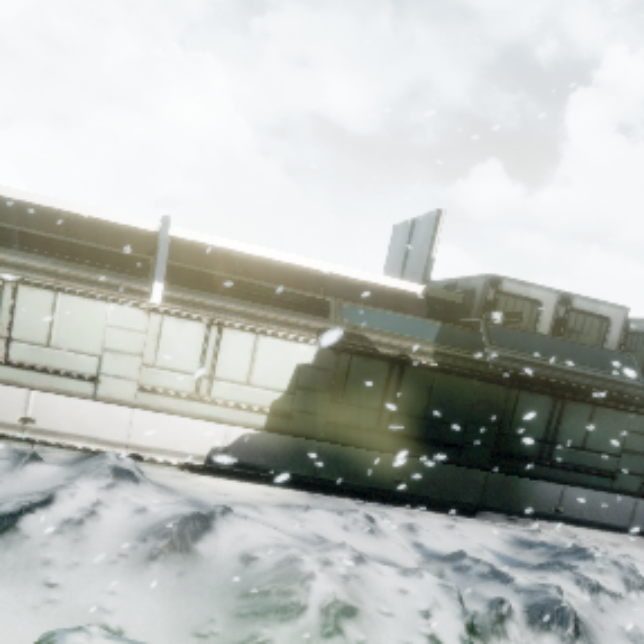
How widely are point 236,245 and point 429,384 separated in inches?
212

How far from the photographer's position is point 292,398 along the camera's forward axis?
13.6m

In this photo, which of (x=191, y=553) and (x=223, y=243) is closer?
(x=191, y=553)

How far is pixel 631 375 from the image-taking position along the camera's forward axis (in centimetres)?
1530

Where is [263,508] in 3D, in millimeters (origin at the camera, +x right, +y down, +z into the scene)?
(-984, 3133, 11583)

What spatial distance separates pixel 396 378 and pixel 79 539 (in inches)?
286

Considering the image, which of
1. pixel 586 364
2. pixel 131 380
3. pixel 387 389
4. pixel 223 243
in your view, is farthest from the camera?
pixel 223 243

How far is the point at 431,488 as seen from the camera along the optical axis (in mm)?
14326

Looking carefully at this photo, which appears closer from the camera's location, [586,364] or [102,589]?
[102,589]

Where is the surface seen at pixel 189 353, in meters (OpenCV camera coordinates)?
(-2.44, 0.64, 13.09)

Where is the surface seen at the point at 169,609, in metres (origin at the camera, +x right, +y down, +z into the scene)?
(-1.81, 3.39, 7.89)

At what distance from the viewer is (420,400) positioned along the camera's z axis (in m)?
14.3

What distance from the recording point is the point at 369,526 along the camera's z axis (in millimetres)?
11998

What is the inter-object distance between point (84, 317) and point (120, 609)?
626cm

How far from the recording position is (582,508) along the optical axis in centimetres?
1521

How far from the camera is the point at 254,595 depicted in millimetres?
8248

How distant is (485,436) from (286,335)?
4.60m

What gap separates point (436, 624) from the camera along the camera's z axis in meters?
8.56

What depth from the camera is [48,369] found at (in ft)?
40.8

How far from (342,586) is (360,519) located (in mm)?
3549

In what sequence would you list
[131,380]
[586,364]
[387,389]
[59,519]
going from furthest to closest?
[586,364], [387,389], [131,380], [59,519]

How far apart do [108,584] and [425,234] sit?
1515 cm

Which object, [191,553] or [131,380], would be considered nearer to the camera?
[191,553]
